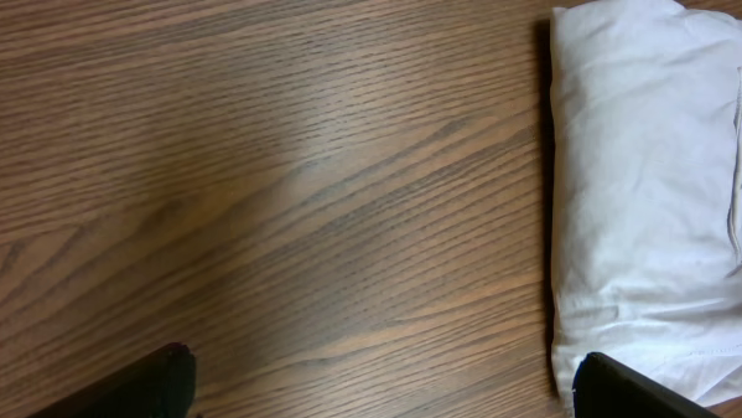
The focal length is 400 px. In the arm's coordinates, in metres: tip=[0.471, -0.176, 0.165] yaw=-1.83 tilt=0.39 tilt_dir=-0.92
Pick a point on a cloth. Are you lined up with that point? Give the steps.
Cloth: at (668, 70)
Going straight down, the gripper lands at: (322, 237)
Gap right in the picture: about 0.233 m
Gap up in the picture: about 0.112 m
Picture right, in the arm's axes = (cos(yaw), sin(yaw)) = (cos(-1.83), sin(-1.83)) = (-0.256, -0.967)
Picture up, in the arm's axes = (-sin(yaw), cos(yaw)) = (0.967, -0.256)
Move = gap right * picture right + gap up * picture up = 0.233 * (-0.256, -0.967) + 0.112 * (0.967, -0.256) = (0.049, -0.254) m
Target = tip + move = (0.471, -0.176) + (0.049, -0.254) = (0.520, -0.430) m
Length of the move = sqrt(0.049^2 + (-0.254)^2) = 0.259 m
Lined up (within 0.02 m)? 0.259 >= 0.02, so no
